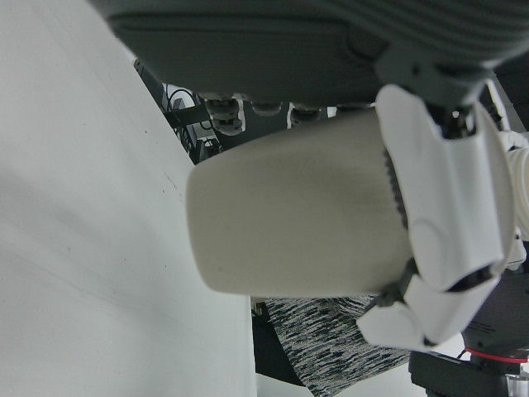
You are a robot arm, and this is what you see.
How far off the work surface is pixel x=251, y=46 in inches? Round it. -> 10 in
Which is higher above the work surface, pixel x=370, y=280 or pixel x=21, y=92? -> pixel x=370, y=280
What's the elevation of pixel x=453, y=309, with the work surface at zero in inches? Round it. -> 11 in
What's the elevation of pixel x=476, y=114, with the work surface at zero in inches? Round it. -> 12 in
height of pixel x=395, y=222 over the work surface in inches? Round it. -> 11 in
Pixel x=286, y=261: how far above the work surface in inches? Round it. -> 10 in
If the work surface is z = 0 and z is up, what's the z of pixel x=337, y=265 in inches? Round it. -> 10 in
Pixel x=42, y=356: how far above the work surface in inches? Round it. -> 0 in
